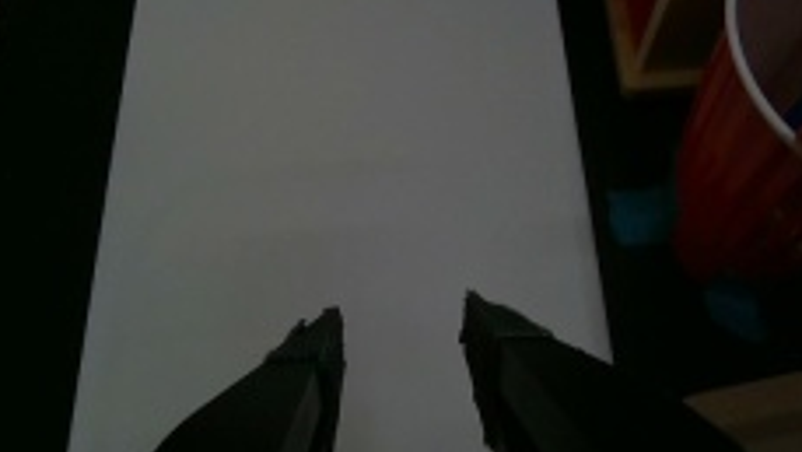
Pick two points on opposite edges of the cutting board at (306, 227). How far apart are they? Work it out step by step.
Actual size: about 27.1 cm
Opposite edges: (102, 232), (585, 221)
Size in the image = sqrt((585 - 102)^2 + (232 - 221)^2) = 483 px
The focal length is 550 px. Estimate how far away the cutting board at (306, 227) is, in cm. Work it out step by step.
Distance from the camera = focal length * actual size / size in the image = 550 * 27.1 / 483 = 30.9 cm
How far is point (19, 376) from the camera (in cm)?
29.9
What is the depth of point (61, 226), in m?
0.327
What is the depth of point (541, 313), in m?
0.273
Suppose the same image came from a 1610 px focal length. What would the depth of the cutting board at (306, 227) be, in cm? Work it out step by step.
Distance from the camera = focal length * actual size / size in the image = 1610 * 27.1 / 483 = 90.3 cm
